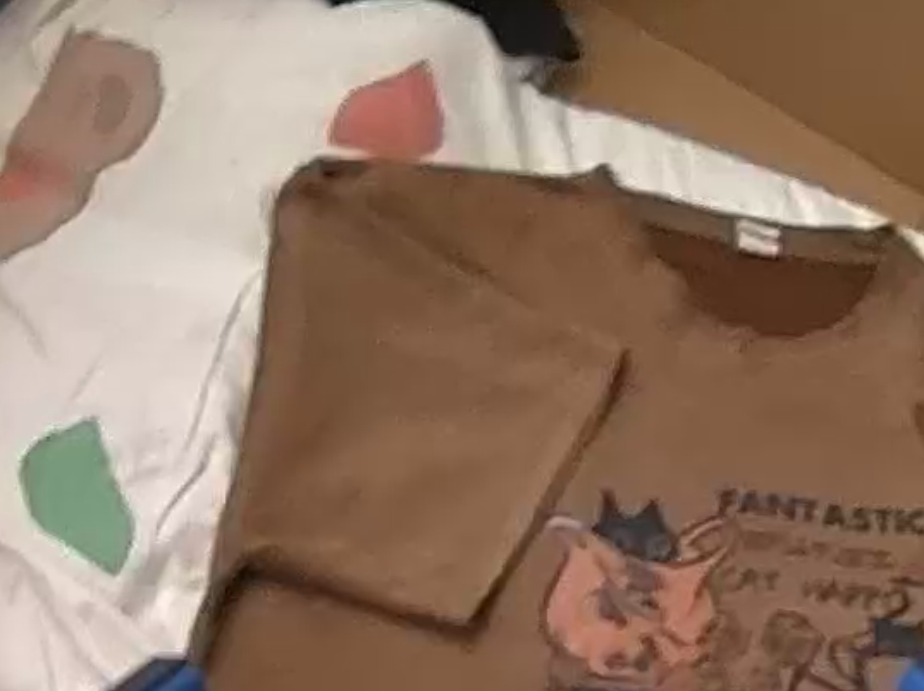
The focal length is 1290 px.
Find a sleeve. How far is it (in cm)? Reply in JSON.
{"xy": [422, 409], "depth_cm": 62.1}
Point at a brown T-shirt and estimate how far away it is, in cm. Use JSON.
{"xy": [604, 518], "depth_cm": 61.0}
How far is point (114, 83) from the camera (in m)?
0.657
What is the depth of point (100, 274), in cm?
62.6
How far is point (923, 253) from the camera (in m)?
0.780
